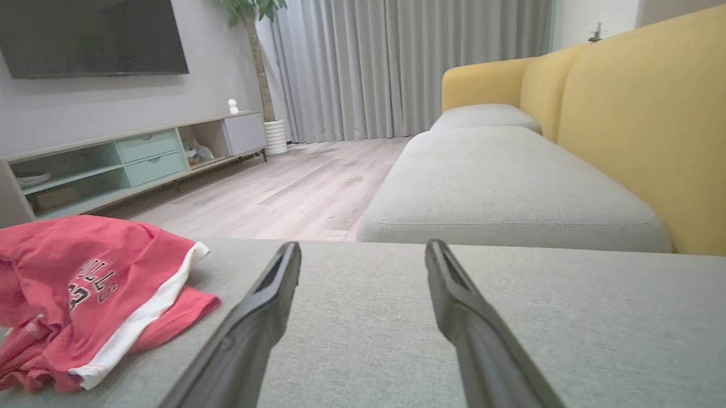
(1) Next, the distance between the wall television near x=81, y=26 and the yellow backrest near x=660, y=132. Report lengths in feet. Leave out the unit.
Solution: 9.0
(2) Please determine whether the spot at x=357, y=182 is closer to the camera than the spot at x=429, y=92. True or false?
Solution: True
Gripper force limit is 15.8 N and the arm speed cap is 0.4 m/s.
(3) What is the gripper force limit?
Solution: The gripper force limit is 15.8 N.
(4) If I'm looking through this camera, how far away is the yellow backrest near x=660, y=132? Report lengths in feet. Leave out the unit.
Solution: 2.0
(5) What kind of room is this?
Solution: A living room.
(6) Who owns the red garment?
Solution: Can't tell from the photo.
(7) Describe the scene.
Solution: A gripper with two dark fingers points across a grey upholstered surface with a crumpled red garment on the left. Behind it are a yellow and grey sofa, a low cabinet beneath a wall-mounted screen, a potted plant and long grey curtains.
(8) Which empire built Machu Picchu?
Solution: The Inca Empire built Machu Picchu.
